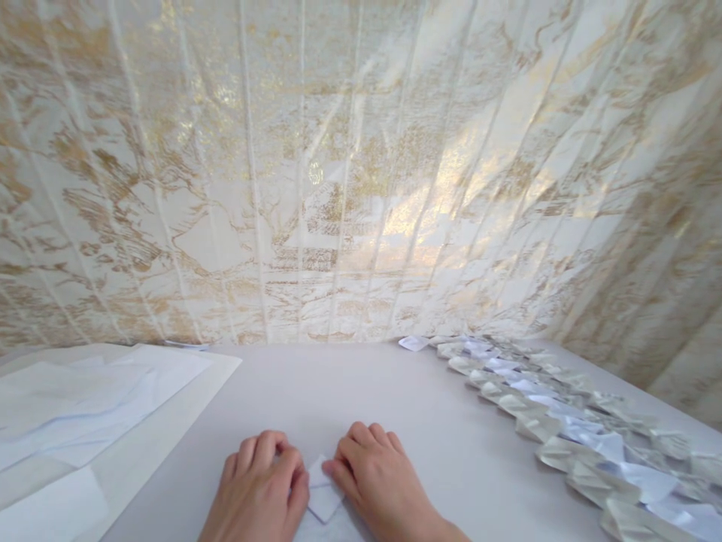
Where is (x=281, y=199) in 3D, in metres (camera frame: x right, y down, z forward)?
(-0.119, -0.141, 0.346)

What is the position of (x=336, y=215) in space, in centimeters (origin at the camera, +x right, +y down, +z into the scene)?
(-3.8, -11.6, 37.0)

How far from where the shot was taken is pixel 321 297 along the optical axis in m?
0.453

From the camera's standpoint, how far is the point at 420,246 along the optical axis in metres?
0.442

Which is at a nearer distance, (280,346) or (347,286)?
(347,286)

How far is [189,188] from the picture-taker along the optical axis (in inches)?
12.37

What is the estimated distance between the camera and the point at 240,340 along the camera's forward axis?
48.7 cm

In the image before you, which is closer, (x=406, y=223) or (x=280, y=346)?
(x=406, y=223)

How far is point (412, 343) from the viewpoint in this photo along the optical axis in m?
0.556

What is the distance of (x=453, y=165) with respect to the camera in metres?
0.368

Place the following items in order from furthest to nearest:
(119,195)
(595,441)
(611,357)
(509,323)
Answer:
1. (611,357)
2. (509,323)
3. (595,441)
4. (119,195)

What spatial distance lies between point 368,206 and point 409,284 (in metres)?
0.224

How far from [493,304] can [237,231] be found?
0.593 meters

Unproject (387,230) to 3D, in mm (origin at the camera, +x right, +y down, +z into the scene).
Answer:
(44, -90, 402)

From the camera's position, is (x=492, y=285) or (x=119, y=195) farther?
(x=492, y=285)

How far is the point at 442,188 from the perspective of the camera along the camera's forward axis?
0.386 meters

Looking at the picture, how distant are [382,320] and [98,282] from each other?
52.5 centimetres

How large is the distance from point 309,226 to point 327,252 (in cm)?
6.3

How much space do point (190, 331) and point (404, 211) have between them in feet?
1.645

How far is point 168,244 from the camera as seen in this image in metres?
0.348

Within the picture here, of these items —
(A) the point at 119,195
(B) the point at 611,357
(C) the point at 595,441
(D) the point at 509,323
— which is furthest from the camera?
(B) the point at 611,357

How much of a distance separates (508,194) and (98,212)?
640 mm

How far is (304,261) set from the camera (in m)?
0.400
